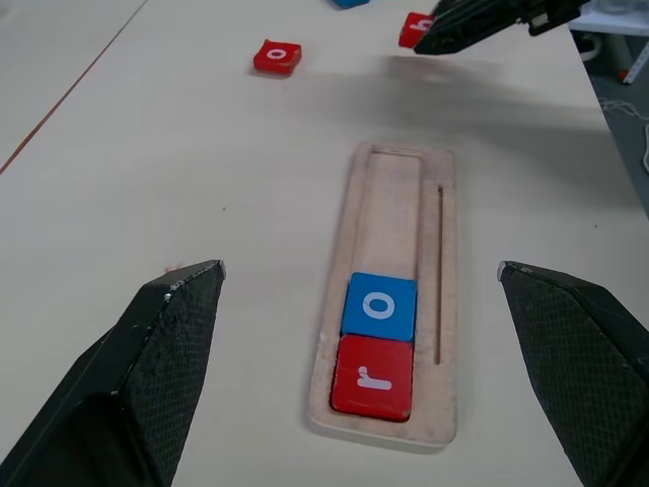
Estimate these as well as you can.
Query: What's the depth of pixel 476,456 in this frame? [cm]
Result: It's roughly 15.0 cm from the lens.
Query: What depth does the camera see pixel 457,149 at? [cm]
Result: About 24.5 cm from the camera.
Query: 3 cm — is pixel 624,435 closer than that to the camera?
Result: No.
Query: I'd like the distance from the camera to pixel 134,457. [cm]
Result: About 6.1 cm from the camera.
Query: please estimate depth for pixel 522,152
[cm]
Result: It's roughly 24.5 cm from the lens.
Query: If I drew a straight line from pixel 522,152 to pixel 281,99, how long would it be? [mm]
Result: Approximately 160 mm.
